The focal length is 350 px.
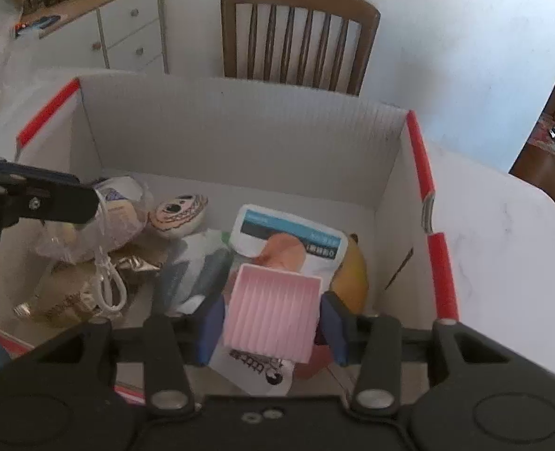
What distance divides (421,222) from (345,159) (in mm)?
108

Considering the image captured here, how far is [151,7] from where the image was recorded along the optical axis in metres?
0.886

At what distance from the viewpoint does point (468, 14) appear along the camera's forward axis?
0.716 meters

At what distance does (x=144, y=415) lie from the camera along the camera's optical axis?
0.171 ft

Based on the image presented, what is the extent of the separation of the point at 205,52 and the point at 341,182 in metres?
0.977

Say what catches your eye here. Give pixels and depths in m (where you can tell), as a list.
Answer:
- white cable [110,272]
- white-and-blue pouch [262,221]: 0.216 m
- pink ribbed plastic tray [271,310]: 0.140 m

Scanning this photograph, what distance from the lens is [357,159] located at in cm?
26.8

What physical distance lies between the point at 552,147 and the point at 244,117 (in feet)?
8.300

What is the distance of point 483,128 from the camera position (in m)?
0.958

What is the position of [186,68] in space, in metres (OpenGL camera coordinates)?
(-0.320, 0.553, -1.114)

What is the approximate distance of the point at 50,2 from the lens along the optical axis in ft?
2.276

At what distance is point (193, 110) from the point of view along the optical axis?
25.8 centimetres

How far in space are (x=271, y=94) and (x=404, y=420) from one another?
0.750 ft

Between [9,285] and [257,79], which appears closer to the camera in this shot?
[9,285]

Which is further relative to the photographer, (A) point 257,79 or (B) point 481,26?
(A) point 257,79

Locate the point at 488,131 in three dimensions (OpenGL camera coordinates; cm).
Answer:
(69.1, 30.4, -95.8)

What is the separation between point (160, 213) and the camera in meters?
0.248

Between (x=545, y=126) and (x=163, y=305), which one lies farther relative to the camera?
(x=545, y=126)
